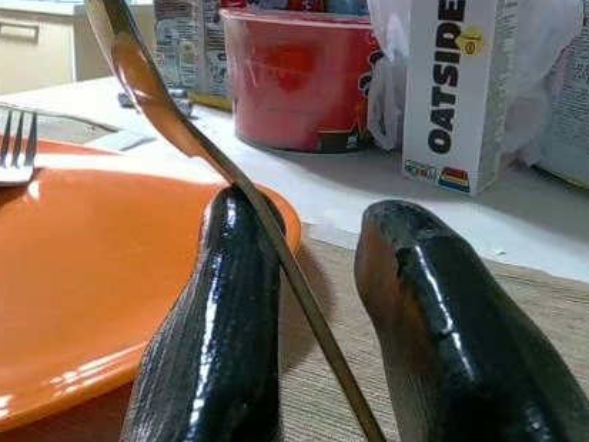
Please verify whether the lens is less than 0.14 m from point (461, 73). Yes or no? no
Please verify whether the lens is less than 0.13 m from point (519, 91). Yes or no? no
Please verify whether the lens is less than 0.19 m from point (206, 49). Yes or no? no
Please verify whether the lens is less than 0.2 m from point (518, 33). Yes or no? no
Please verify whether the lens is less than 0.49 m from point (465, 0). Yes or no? yes
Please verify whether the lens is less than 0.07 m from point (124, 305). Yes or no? no
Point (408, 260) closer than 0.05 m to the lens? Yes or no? no
